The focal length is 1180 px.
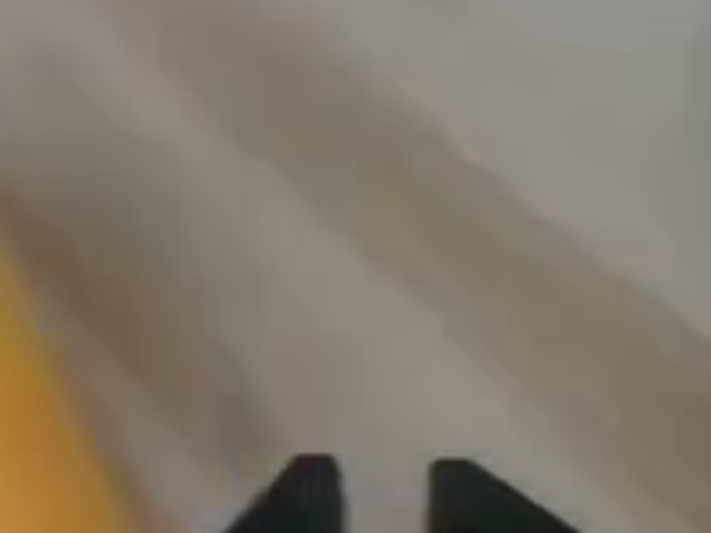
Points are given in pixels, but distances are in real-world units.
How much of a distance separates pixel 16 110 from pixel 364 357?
84 millimetres

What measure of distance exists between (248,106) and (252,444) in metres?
0.07

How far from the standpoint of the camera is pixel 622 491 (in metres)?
0.19

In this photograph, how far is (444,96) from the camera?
0.22 m

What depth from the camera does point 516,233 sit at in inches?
8.22

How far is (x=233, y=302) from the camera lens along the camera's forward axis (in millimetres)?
202

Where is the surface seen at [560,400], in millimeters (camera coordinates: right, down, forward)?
(33, 22, 194)

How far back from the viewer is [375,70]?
0.742 feet

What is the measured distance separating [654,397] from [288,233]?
6.8 cm

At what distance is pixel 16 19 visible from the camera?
0.23 meters

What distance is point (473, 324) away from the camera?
0.20m

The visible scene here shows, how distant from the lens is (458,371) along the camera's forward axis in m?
0.20

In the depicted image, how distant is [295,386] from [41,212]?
0.190 feet

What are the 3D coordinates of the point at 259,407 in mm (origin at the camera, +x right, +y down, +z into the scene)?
(-16, 23, 193)

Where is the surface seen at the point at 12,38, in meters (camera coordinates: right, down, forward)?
(-0.068, -0.045, 0.230)

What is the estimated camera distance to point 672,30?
230 mm

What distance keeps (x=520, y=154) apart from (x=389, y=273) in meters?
0.04
